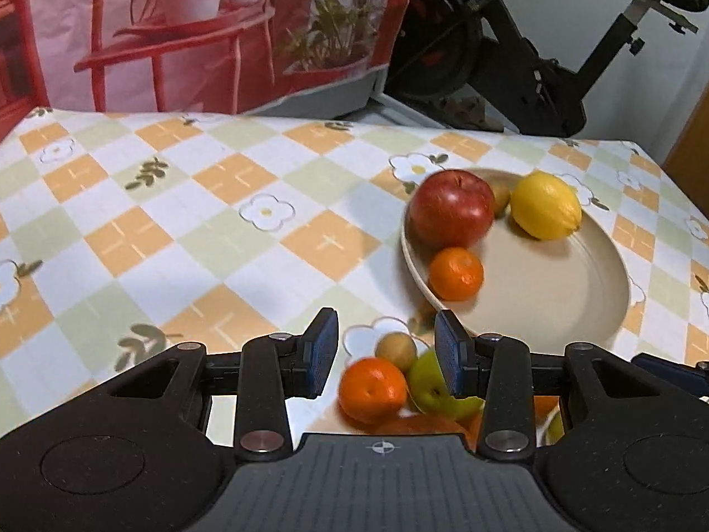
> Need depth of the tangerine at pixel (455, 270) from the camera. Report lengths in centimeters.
26.7 centimeters.
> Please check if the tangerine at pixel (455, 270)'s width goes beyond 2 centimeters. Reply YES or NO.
YES.
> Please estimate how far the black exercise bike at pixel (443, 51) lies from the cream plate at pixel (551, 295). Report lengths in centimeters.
115.7 centimeters.
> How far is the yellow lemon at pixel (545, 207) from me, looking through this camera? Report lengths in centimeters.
31.9 centimeters.
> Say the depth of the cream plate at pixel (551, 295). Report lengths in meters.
0.306 meters.
